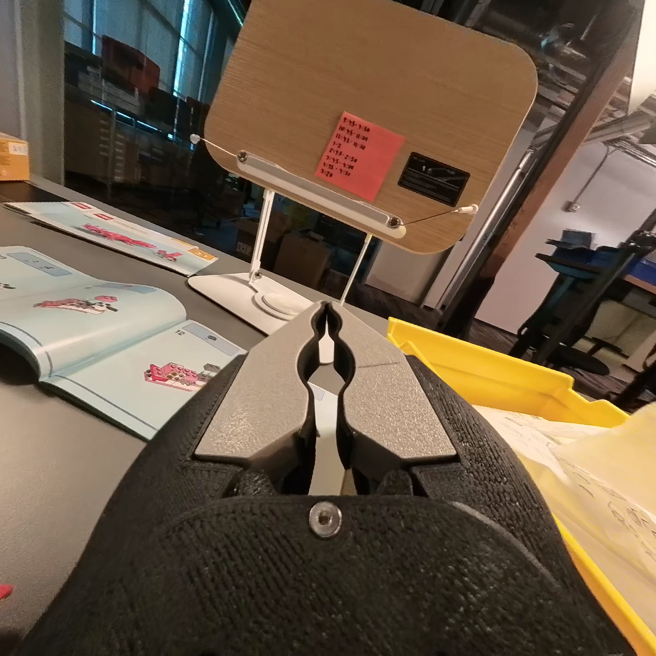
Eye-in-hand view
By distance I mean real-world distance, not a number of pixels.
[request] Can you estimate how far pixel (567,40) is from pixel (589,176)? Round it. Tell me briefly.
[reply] Around 2.6 meters, point to point.
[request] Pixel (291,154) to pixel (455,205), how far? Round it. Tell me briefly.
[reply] Approximately 0.2 meters.
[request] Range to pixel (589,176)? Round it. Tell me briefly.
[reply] Roughly 3.9 meters.
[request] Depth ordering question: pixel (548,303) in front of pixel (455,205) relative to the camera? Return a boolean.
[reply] false
